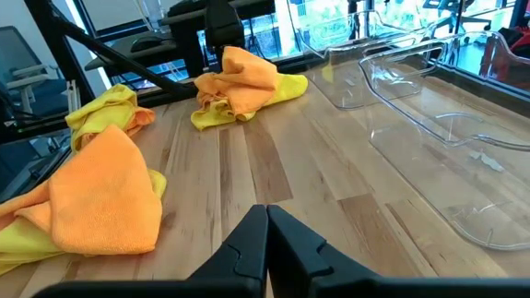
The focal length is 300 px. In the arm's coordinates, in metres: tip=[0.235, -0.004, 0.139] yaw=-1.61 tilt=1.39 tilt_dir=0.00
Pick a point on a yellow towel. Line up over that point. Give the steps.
Yellow towel: pixel (20, 245)
Where the gripper would land: below the image
Gap right in the image ≈ -0.295 m
Gap up in the image ≈ 0.161 m
Image right, in the arm's axes = (cos(yaw), sin(yaw)) = (cos(-1.61), sin(-1.61)) = (-0.039, -0.999)
Image up, in the arm's axes = (-sin(yaw), cos(yaw)) = (0.999, -0.039)
Move = gap right × image right + gap up × image up = -0.295 × (-0.039, -0.999) + 0.161 × (0.999, -0.039) = (0.172, 0.288) m
Goal = tip + move = (0.235, -0.004) + (0.172, 0.288) = (0.407, 0.284) m
Distance to move = √(0.172² + 0.288²) = 0.335 m
Lined up to begin with (within 0.02 m)? 0.335 ≥ 0.02, so no
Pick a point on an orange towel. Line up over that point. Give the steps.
Orange towel: pixel (94, 207)
Where the gripper would land: below the image
Gap right in the image ≈ -0.205 m
Gap up in the image ≈ 0.187 m
Image right, in the arm's axes = (cos(yaw), sin(yaw)) = (cos(-1.61), sin(-1.61)) = (-0.039, -0.999)
Image up, in the arm's axes = (-sin(yaw), cos(yaw)) = (0.999, -0.039)
Move = gap right × image right + gap up × image up = -0.205 × (-0.039, -0.999) + 0.187 × (0.999, -0.039) = (0.195, 0.198) m
Goal = tip + move = (0.235, -0.004) + (0.195, 0.198) = (0.430, 0.194) m
Distance to move = √(0.195² + 0.198²) = 0.278 m
Lined up to begin with (within 0.02 m)? 0.278 ≥ 0.02, so no
